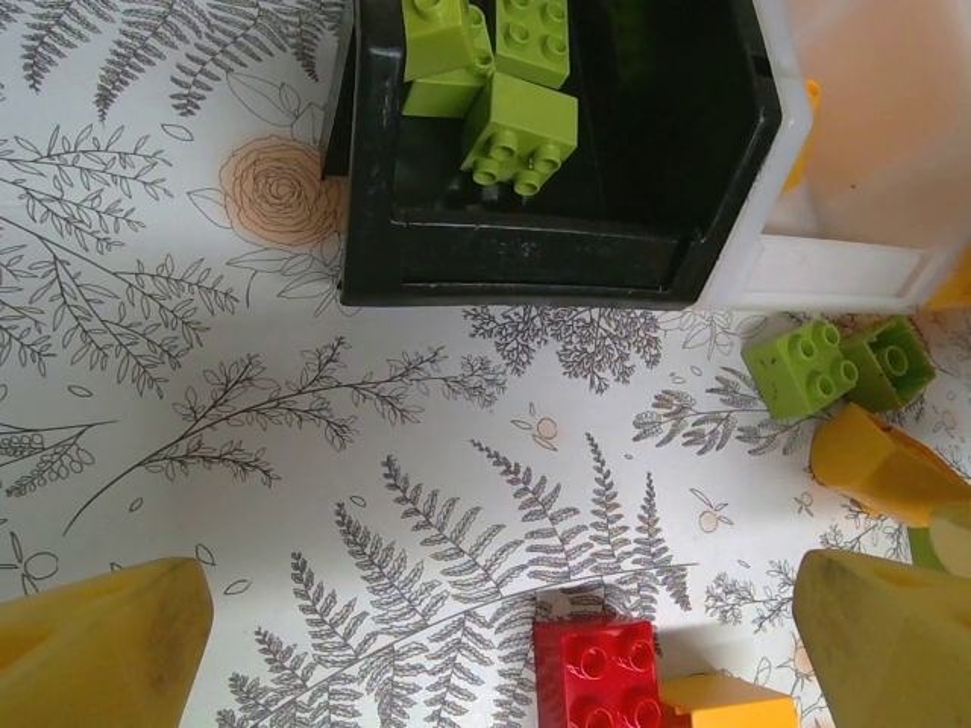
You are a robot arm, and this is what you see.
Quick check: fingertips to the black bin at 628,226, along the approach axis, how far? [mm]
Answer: 114 mm
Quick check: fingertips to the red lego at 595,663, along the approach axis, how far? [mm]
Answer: 46 mm
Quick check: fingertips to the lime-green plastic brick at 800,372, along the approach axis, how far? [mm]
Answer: 137 mm
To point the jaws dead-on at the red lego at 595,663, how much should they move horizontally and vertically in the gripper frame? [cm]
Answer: right by 2.8 cm, then down by 8.0 cm
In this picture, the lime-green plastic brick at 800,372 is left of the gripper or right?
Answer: right
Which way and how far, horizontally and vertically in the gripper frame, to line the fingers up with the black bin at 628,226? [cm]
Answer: right by 4.0 cm, then up by 3.1 cm
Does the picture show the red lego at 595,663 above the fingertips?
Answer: no
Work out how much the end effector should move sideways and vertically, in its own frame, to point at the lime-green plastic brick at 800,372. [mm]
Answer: right by 119 mm, then down by 31 mm
